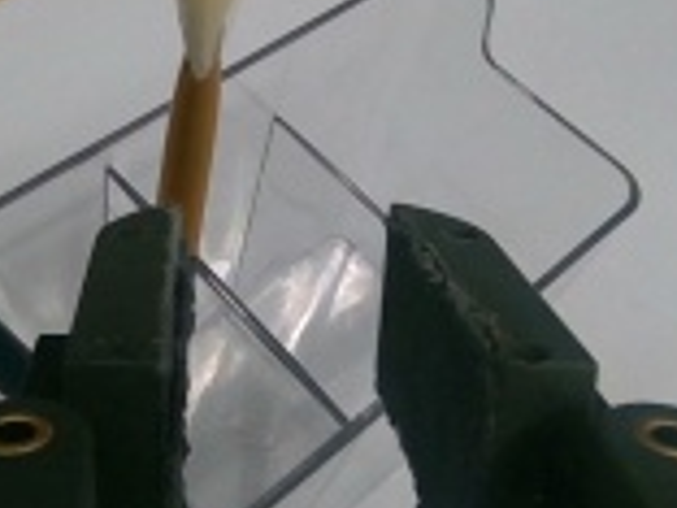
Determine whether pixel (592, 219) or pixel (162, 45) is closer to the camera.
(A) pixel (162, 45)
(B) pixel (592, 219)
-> (B)
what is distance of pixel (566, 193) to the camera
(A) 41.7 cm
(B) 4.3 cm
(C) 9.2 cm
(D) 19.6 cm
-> (D)
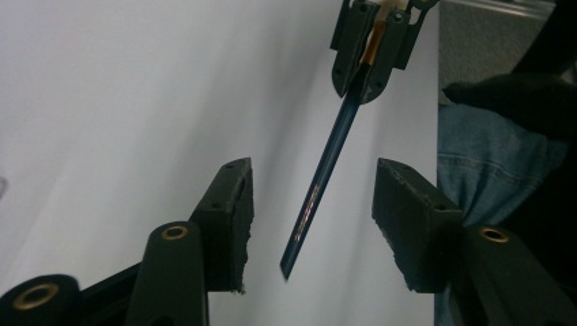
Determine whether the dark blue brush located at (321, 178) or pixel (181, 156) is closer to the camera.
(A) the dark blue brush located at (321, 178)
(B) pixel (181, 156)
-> (A)
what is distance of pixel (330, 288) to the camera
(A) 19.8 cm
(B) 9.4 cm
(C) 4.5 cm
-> (A)
